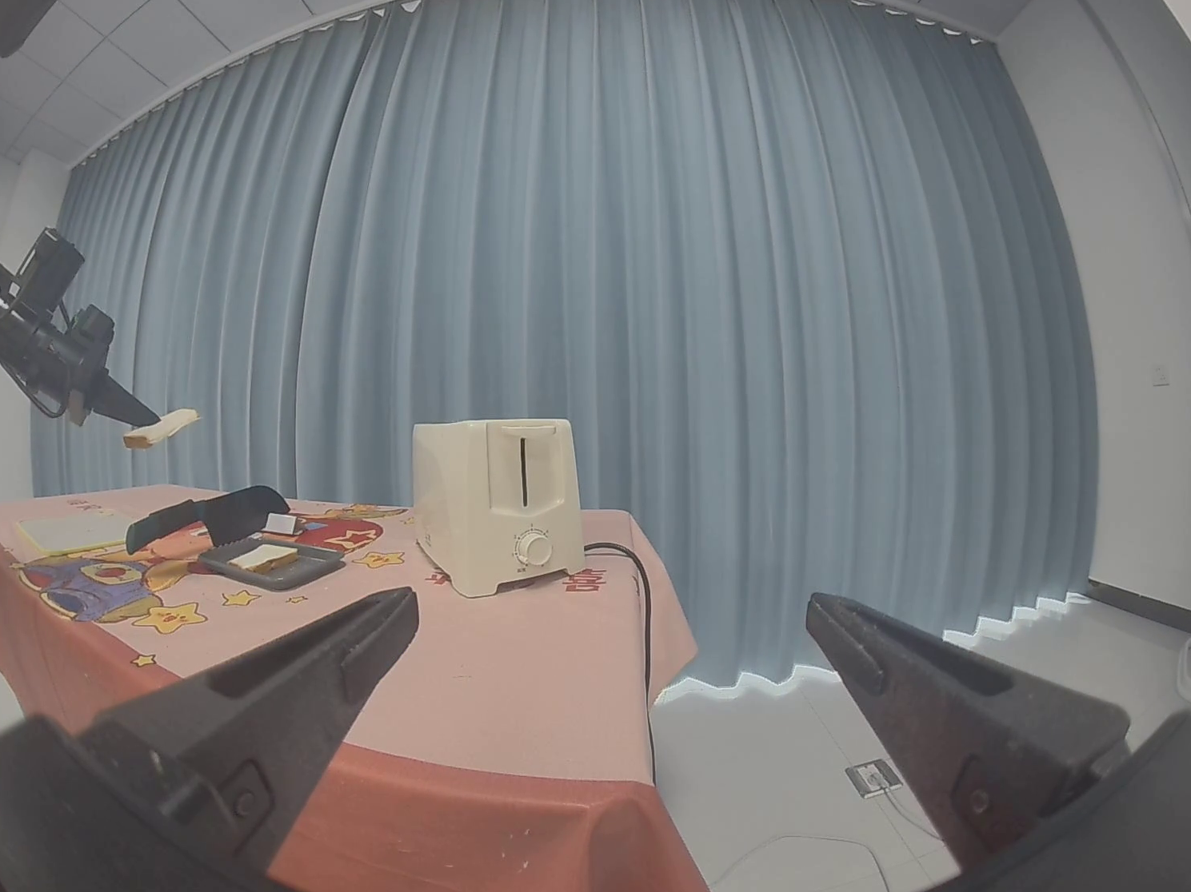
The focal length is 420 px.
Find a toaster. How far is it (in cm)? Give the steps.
Location: (496, 485)
Endpoints: (491, 420), (502, 584)
Span in the image = √((502 - 491)² + (584 - 420)²) = 164 px
True span ≈ 15.1 cm
Depth = focal length · true span / span in the image = 420 · 15.1 / 164 = 38.7 cm
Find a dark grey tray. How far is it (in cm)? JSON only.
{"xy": [325, 562], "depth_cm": 36.8}
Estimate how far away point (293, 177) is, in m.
1.303
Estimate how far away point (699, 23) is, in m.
1.327
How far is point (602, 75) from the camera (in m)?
1.322
